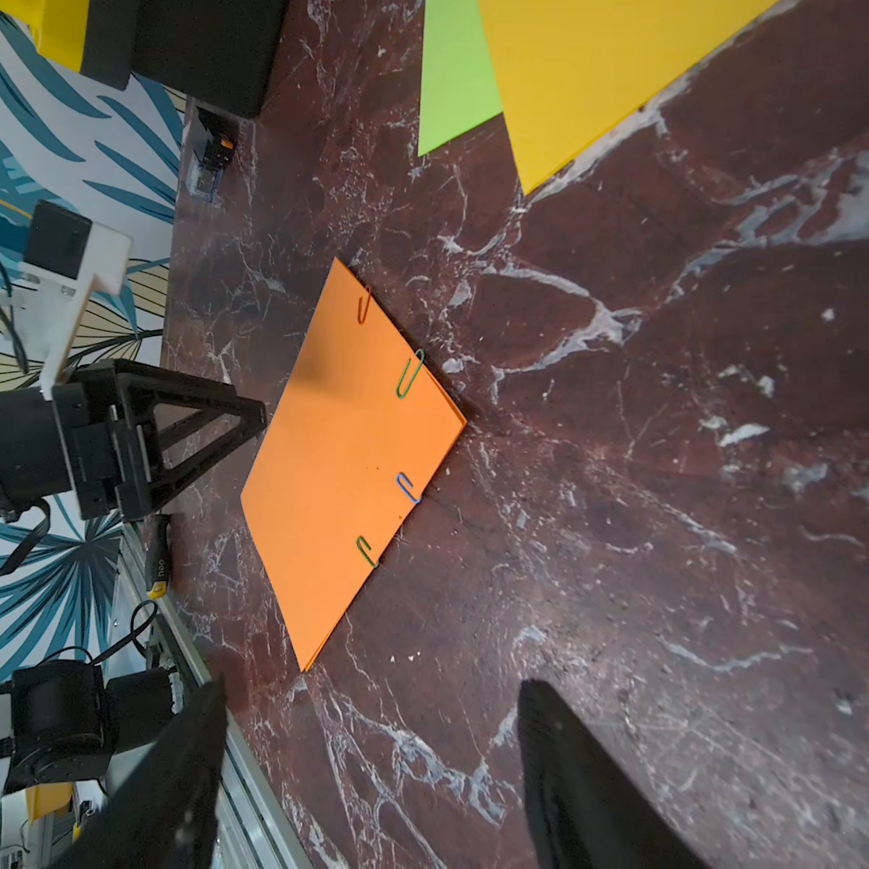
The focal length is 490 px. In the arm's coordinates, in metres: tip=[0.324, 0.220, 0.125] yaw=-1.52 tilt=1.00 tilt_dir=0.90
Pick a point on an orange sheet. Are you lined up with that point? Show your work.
Orange sheet: pixel (332, 490)
Spot straight below the gripper: (628, 616)
Offset right in the image ~ -0.179 m
Offset up in the image ~ 0.040 m
Image right, in the arm's axes = (cos(yaw), sin(yaw)) = (cos(-1.52), sin(-1.52)) = (0.051, -0.999)
Image up, in the arm's axes = (-sin(yaw), cos(yaw)) = (0.999, 0.051)
Move = offset right * image right + offset up * image up = -0.179 * (0.051, -0.999) + 0.040 * (0.999, 0.051) = (0.031, 0.181) m
Target = tip + move = (0.324, 0.220) + (0.031, 0.181) = (0.355, 0.401) m
Distance to move = sqrt(0.031**2 + 0.181**2) = 0.184 m
Lined up (within 0.02 m)? 0.184 >= 0.02, so no
